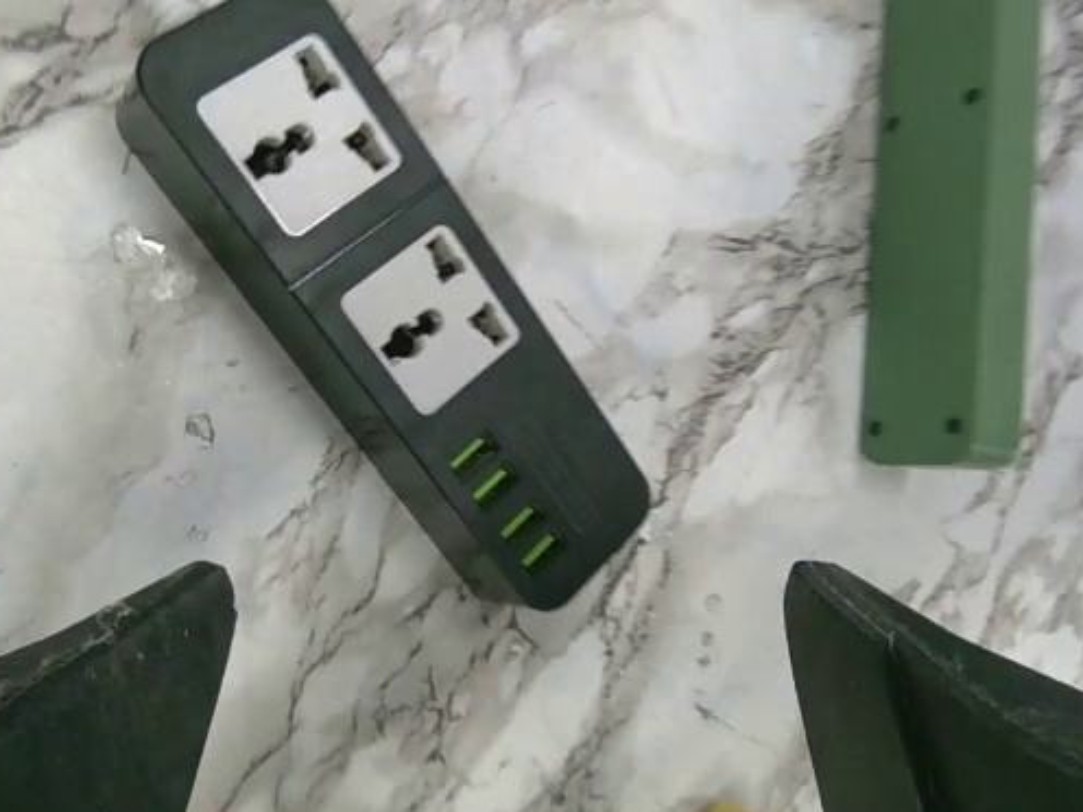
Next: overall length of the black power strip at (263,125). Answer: approximately 15.6 centimeters
